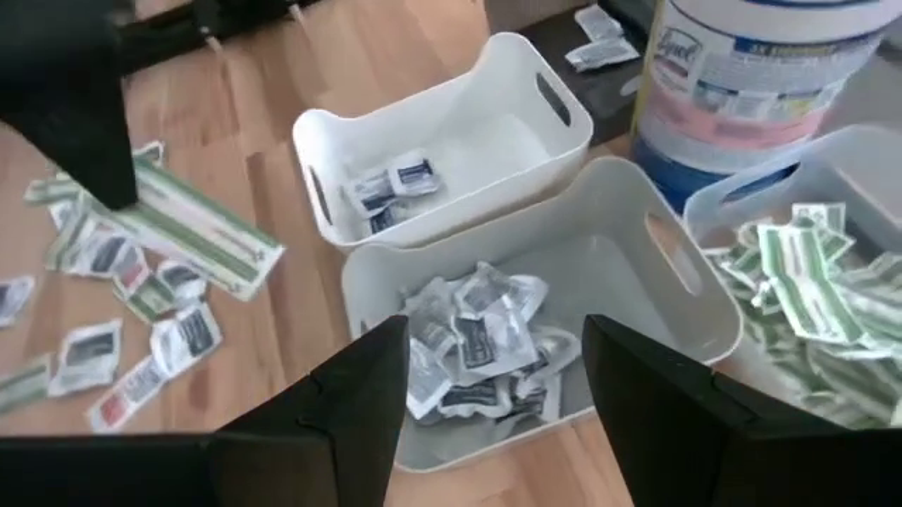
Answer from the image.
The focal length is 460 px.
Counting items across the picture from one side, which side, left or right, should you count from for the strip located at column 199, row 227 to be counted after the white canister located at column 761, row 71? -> right
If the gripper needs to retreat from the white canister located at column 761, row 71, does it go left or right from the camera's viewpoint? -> left
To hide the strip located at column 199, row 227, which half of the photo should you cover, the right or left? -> left
